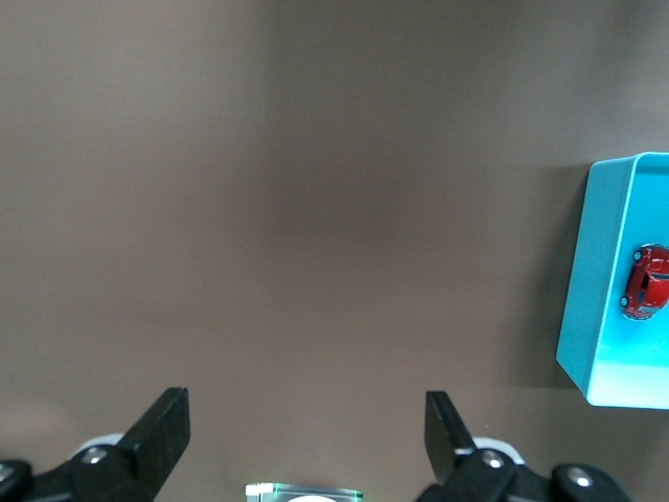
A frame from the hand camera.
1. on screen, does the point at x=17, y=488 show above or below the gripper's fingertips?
The point at x=17, y=488 appears below the gripper's fingertips in the picture.
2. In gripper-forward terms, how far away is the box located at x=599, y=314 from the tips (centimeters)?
Approximately 28.2 cm.
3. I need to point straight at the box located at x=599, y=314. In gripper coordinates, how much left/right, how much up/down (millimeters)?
Move the gripper 309 mm right and 43 mm down.
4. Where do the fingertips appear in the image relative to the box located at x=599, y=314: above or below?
The fingertips appear below the box located at x=599, y=314 in the image.
